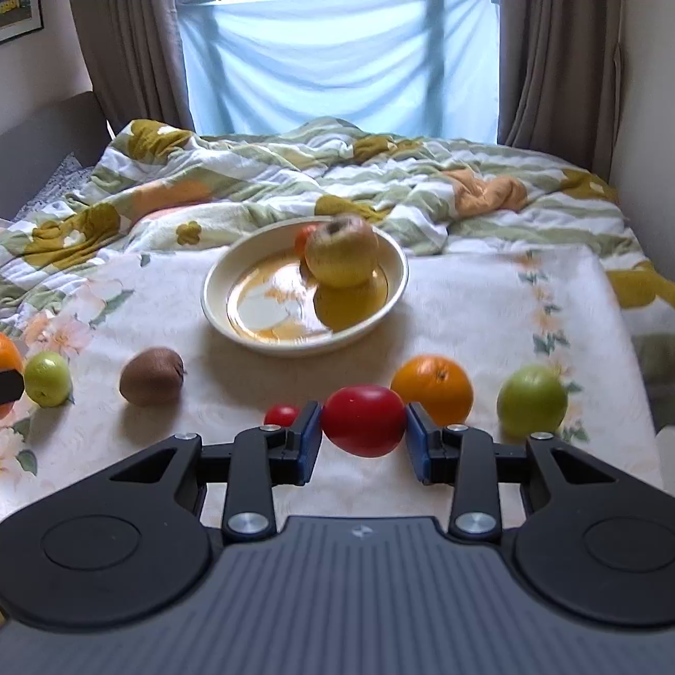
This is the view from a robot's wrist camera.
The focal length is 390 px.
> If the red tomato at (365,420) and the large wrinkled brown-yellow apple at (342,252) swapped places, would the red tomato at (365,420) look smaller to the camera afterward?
yes
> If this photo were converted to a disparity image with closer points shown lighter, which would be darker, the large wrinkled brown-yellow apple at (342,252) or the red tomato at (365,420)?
the large wrinkled brown-yellow apple
